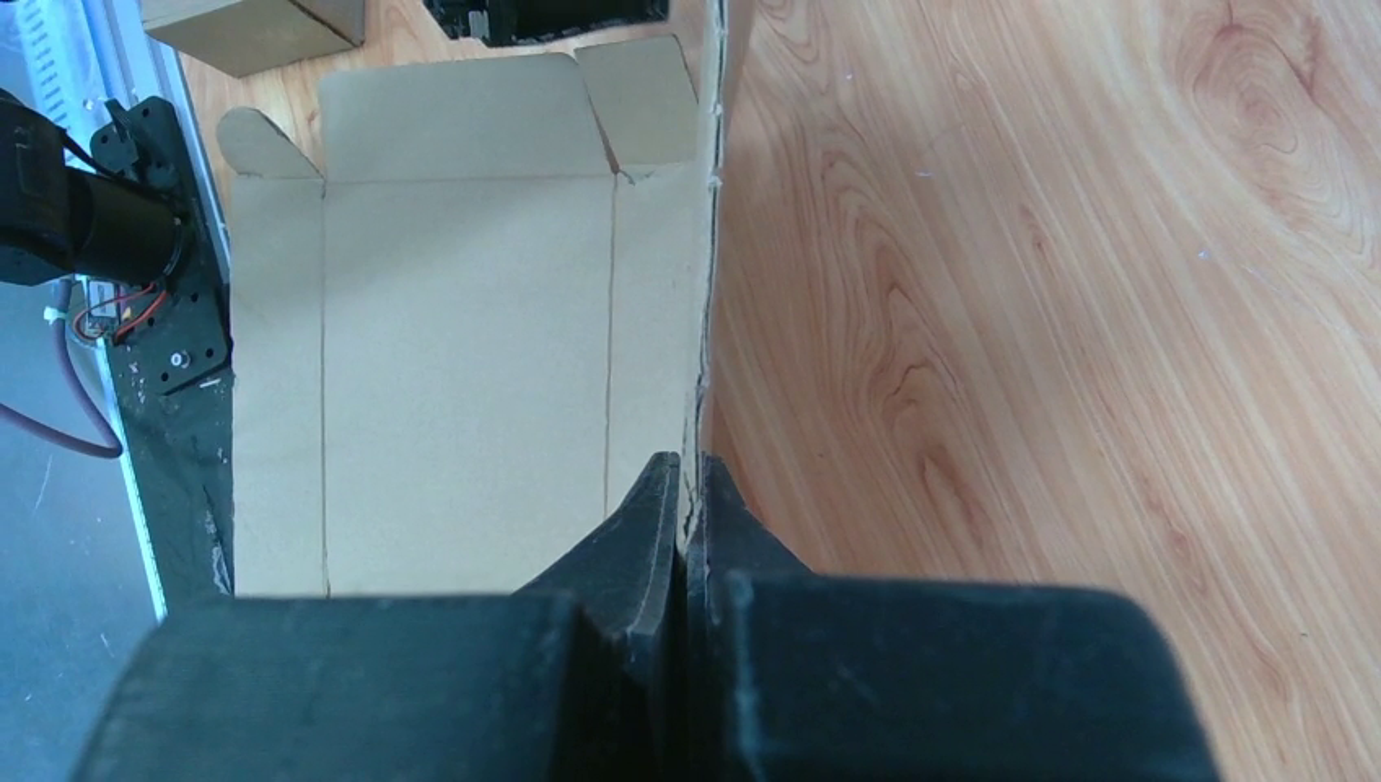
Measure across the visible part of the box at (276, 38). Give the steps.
Real size ≈ 12.0 cm
Edge pixels: (153, 38), (363, 38)
Apparent size = 363 - 153 = 210 px
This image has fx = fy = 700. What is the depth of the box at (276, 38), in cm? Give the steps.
Depth = focal length · real size / apparent size = 700 · 12.0 / 210 = 40.0 cm
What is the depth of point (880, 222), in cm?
34.5
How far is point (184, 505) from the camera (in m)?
0.452
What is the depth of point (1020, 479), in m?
0.321
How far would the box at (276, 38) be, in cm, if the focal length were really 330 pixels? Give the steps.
Depth = focal length · real size / apparent size = 330 · 12.0 / 210 = 18.9 cm
